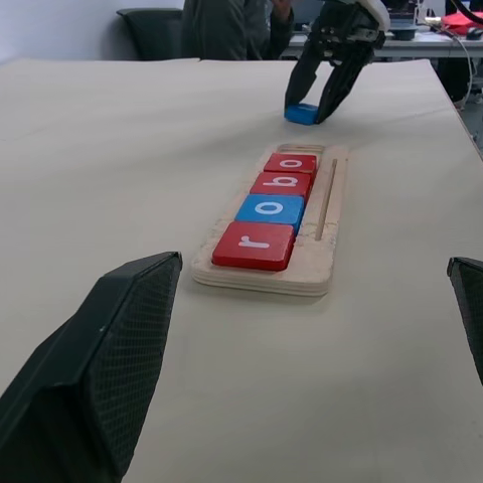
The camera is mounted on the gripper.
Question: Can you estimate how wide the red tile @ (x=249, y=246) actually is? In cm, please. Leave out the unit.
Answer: 3.0

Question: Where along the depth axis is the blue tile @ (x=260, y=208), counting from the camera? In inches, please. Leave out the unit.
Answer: 7.5

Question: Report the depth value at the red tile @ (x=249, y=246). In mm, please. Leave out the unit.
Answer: 163

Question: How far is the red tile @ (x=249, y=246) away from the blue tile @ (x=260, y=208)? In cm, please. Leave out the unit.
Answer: 3.3

